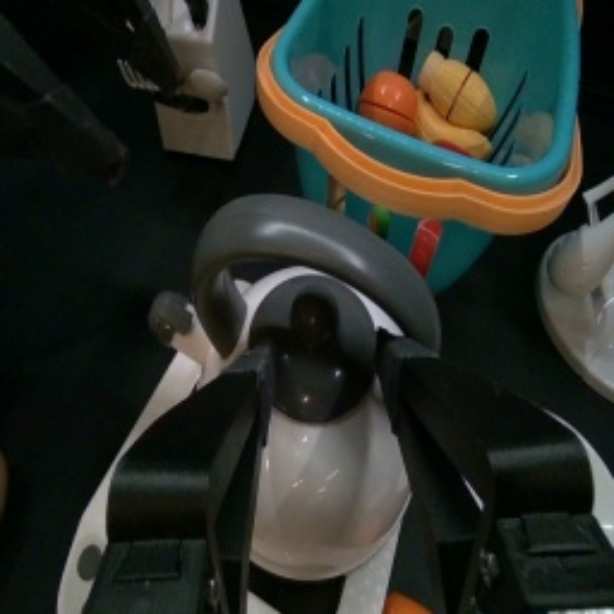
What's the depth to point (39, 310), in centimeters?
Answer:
It's 30 cm away.
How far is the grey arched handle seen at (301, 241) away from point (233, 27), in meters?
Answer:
The distance is about 0.29 m.
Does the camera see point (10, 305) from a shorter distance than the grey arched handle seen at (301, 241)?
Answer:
no
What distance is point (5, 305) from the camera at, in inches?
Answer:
The camera is 12 in from point (5, 305).
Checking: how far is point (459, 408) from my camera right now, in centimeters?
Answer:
9 cm, roughly.
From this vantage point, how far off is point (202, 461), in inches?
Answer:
Roughly 3 in from the viewpoint.
